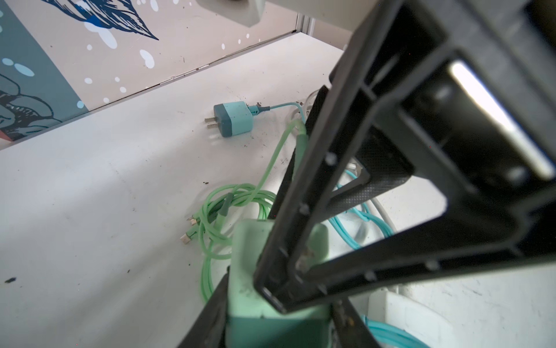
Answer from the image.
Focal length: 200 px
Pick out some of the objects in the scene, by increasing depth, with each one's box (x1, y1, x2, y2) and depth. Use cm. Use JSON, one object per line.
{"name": "green cable", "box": [187, 119, 306, 303], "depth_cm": 18.7}
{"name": "blue power adapter", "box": [206, 101, 270, 137], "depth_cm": 25.8}

